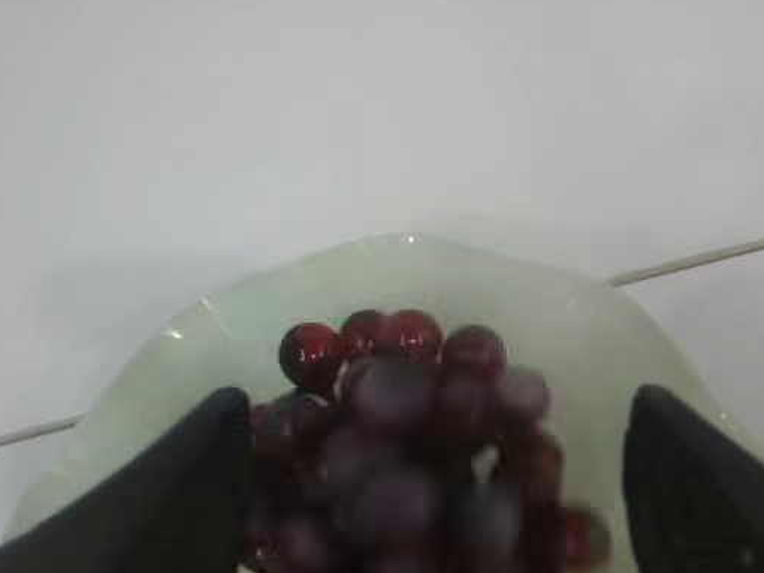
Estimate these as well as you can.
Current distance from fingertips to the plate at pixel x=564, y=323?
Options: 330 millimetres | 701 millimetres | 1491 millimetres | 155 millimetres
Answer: 155 millimetres
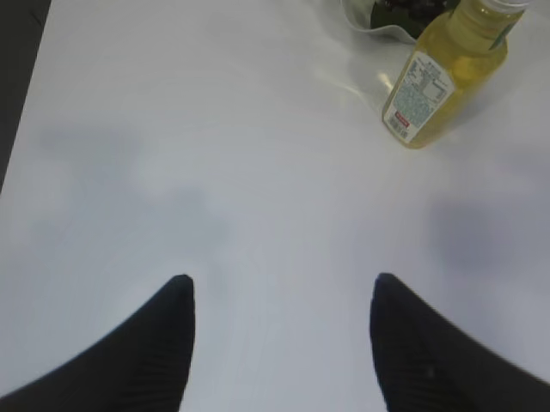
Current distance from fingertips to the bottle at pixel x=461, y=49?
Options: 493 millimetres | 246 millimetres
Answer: 246 millimetres
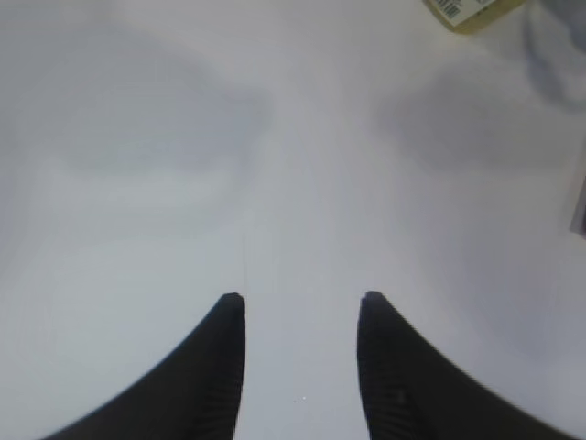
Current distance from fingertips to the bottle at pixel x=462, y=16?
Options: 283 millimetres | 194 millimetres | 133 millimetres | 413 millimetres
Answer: 194 millimetres
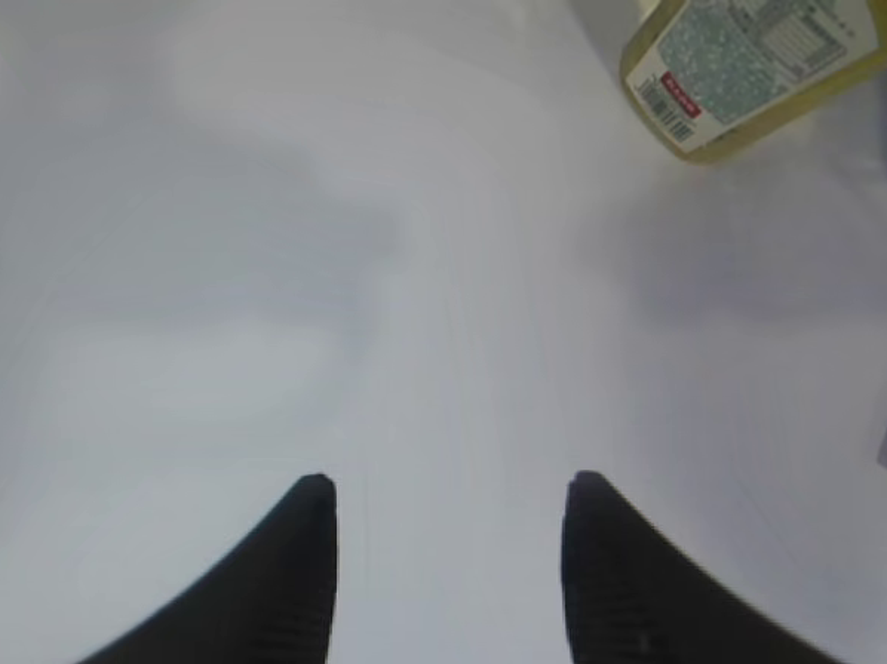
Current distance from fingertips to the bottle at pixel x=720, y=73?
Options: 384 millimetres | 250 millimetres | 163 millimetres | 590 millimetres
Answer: 163 millimetres
